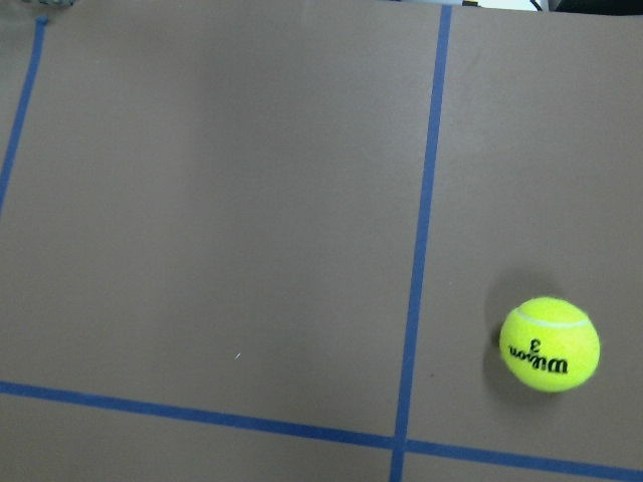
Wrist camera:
Operator: Set the gripper width for the ball at x=550, y=343: how wide is it? Answer in a sentence.
Robot: The ball at x=550, y=343 is approximately 0.069 meters in width.
Operator: Find the distance between the ball at x=550, y=343 and the camera. Answer in a sentence.
Robot: From the viewpoint of this photo, the ball at x=550, y=343 is 0.336 meters away.
